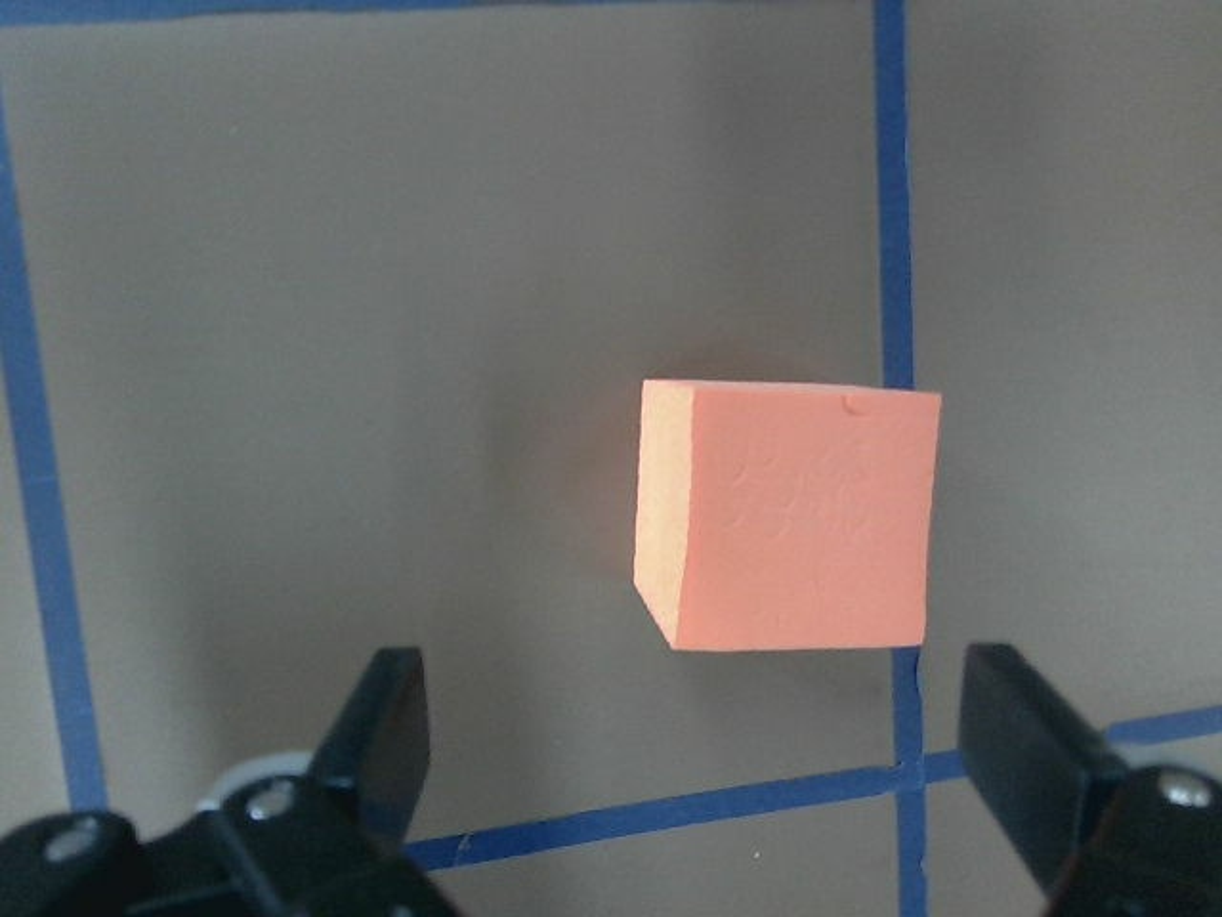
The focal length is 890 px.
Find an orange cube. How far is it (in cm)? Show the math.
Position in the image: (787, 491)
Edges: (779, 648), (792, 384)
Size in pixels = √((792 − 779)² + (648 − 384)²) = 264 px
Physical size ≈ 6.1 cm
Depth = focal length × physical size ÷ size in pixels = 890 × 6.1 ÷ 264 = 20.6 cm
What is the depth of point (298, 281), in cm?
24.0
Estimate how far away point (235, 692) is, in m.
0.249
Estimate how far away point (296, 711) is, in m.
0.252
